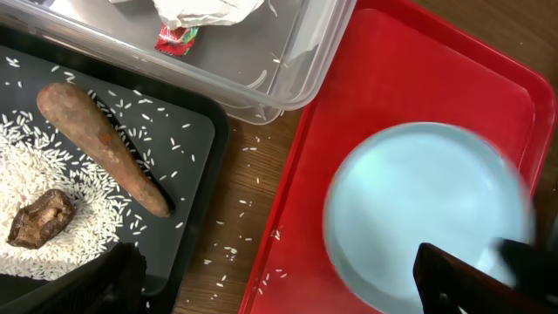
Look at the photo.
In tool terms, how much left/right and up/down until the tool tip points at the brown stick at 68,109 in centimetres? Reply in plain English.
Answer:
Needs 14.7 cm to the left and 1.7 cm up to point at the brown stick at 68,109.
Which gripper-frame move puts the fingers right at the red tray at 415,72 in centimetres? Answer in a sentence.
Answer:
Head 14.4 cm to the right, 2.2 cm up and 23.7 cm forward.
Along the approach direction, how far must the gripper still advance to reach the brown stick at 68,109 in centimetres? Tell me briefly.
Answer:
I'd say 11.9 cm.
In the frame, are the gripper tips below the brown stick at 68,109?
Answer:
Yes.
